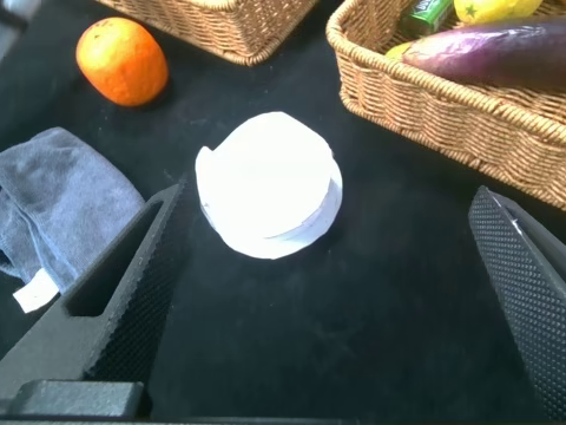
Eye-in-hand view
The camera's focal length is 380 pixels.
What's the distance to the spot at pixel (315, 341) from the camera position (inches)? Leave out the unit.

9.7

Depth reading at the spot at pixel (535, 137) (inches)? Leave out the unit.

8.0

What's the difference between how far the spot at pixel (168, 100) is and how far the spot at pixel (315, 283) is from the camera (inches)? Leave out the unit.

4.8

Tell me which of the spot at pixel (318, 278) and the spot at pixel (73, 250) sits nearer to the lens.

spot at pixel (318, 278)

